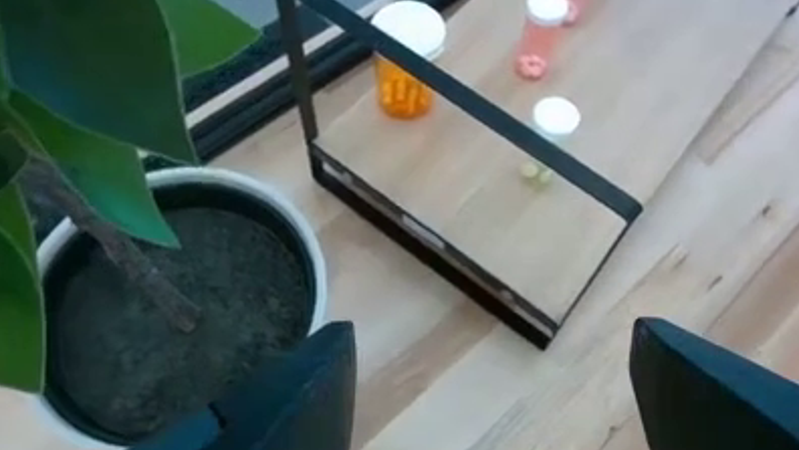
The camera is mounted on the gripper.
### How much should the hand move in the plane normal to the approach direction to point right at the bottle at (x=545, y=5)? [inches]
2 in to the right, then 2 in up

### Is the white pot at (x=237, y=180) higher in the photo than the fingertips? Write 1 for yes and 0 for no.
1

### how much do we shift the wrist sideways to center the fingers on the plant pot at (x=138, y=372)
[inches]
6 in to the left

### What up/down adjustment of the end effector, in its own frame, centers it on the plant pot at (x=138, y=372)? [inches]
4 in down

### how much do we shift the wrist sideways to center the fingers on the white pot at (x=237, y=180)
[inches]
4 in to the left

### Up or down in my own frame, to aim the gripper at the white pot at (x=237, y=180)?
down

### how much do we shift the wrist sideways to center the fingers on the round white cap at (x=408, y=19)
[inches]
1 in to the left

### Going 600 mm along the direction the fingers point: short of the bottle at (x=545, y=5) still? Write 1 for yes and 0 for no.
0

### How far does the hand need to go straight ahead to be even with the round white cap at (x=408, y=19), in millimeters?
roughly 324 mm

